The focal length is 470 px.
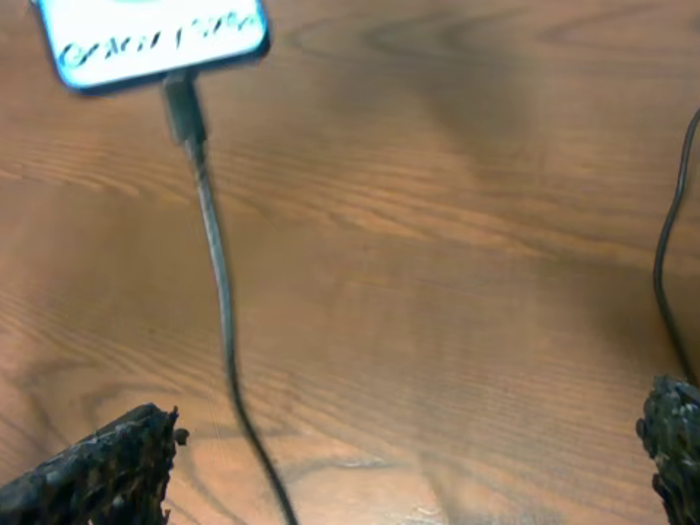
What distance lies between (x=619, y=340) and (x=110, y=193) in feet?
1.832

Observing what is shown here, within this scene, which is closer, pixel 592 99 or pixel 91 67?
pixel 91 67

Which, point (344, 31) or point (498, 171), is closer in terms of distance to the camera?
point (498, 171)

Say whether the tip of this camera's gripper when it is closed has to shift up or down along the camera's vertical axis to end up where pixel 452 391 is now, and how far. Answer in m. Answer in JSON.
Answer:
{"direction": "down", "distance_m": 0.061}

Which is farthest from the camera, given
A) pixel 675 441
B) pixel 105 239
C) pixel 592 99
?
pixel 105 239

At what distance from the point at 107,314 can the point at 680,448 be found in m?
0.520

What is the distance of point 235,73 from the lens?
605mm

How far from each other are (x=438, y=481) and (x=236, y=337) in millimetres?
212

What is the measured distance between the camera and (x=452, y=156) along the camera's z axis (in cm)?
43.6

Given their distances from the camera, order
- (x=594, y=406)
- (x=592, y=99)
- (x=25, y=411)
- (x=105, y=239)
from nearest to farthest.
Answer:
(x=594, y=406), (x=592, y=99), (x=25, y=411), (x=105, y=239)

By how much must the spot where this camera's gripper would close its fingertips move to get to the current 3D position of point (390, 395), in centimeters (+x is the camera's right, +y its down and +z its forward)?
(2.3, 6.7, 26.5)

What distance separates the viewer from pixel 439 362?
35.7 cm

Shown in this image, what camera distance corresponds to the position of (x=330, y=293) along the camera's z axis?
1.370ft

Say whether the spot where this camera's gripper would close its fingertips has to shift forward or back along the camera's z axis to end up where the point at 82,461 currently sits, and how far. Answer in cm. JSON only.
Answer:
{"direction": "back", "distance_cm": 1.9}

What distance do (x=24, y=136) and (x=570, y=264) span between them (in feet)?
2.445

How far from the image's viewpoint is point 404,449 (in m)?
0.339

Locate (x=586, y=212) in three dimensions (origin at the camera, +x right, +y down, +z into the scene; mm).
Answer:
(192, -41, 366)

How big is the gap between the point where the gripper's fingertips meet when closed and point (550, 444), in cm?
26.2

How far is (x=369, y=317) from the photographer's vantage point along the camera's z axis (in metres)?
0.394

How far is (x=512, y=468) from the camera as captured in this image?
12.15 inches

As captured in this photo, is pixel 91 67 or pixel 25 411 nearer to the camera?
pixel 91 67

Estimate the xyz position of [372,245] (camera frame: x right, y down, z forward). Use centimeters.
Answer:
(2.1, -1.5, 42.3)

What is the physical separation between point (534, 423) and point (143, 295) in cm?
38.5

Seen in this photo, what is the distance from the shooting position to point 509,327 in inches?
13.75

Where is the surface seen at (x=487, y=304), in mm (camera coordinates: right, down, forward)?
(108, 33, 363)

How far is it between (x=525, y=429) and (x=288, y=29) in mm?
541

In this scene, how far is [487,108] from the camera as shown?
0.445 meters
